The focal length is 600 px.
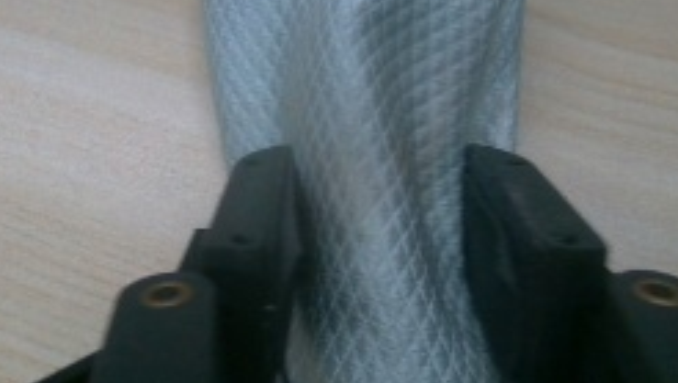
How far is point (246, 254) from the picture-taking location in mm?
70

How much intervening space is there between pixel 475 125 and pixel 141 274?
69 mm

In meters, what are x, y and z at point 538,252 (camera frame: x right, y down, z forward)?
(0.023, 0.007, 0.070)

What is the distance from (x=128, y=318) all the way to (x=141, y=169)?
0.218 feet

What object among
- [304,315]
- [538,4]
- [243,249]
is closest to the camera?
[243,249]

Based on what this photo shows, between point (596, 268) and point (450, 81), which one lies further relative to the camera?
point (450, 81)

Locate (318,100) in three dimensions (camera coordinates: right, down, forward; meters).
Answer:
(-0.003, -0.014, 0.092)

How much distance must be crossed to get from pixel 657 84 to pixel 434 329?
0.084m

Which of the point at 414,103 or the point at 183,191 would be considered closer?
the point at 414,103

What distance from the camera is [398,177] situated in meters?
0.089

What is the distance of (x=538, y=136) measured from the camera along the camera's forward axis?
0.127 m

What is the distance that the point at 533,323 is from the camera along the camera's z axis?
0.073 meters

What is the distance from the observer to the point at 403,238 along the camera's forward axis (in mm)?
88

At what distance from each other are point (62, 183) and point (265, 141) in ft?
0.160

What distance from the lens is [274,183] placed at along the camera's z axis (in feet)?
0.278

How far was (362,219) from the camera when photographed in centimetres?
8.8

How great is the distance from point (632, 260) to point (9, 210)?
0.124 m

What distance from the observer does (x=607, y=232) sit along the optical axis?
12.2 centimetres

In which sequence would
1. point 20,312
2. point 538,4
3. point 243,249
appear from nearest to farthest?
point 243,249
point 20,312
point 538,4

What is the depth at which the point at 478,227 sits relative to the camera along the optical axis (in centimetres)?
8.7

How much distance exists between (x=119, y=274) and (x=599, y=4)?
12.0cm

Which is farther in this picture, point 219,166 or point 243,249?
point 219,166

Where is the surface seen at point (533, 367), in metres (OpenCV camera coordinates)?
(0.024, 0.021, 0.075)
